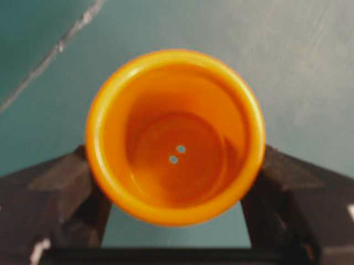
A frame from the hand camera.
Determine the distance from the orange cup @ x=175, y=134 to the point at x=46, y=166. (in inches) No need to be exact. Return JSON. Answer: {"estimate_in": 3}
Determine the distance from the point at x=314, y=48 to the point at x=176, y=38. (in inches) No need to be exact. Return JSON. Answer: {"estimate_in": 4}
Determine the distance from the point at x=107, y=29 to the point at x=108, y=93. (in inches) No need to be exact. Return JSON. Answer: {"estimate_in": 5}
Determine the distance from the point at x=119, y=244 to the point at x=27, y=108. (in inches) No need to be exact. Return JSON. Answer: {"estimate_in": 4}
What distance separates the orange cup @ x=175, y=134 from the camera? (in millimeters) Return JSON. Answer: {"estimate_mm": 159}
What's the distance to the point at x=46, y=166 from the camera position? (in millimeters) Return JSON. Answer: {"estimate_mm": 104}
